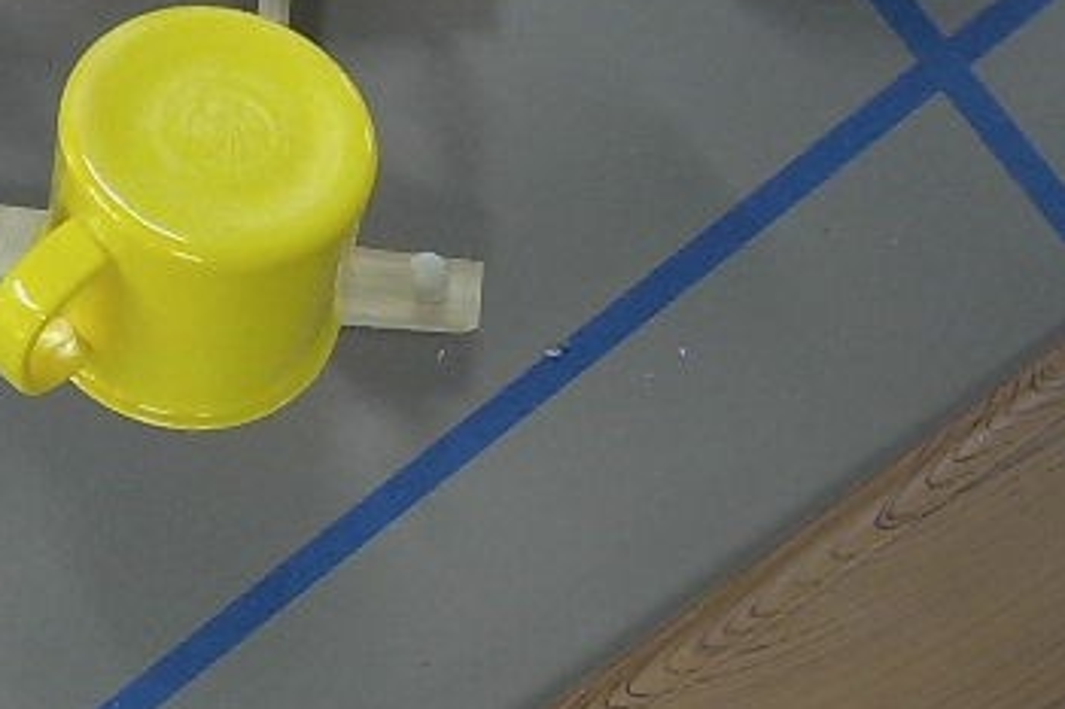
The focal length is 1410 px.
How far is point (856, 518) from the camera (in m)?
0.38
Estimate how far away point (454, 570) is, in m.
0.39
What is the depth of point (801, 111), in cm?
39.4
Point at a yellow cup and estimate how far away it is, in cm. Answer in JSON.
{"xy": [174, 293], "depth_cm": 29.0}
